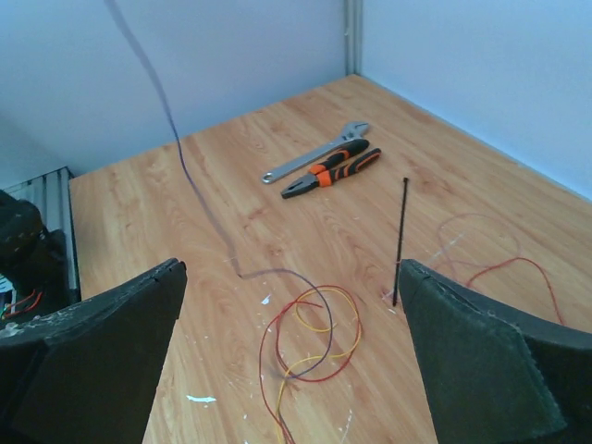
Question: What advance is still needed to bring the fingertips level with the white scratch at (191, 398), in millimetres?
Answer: 23 mm

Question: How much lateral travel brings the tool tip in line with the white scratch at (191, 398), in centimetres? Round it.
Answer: left 11 cm

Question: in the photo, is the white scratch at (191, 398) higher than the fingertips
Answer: no

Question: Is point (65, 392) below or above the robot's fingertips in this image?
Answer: below

